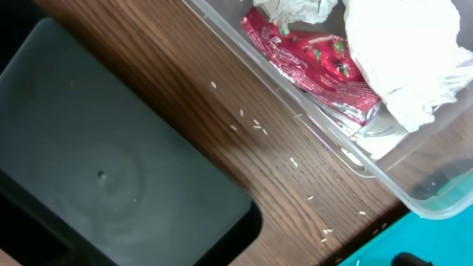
(1) If a printed copy of the photo were rotated by 180 degrees once, where would the red wrapper be, right or left?
Solution: Left.
(2) Measuring x from the photo's centre, increasing to the right, is the red wrapper's horizontal error negative or positive?
Solution: Positive.
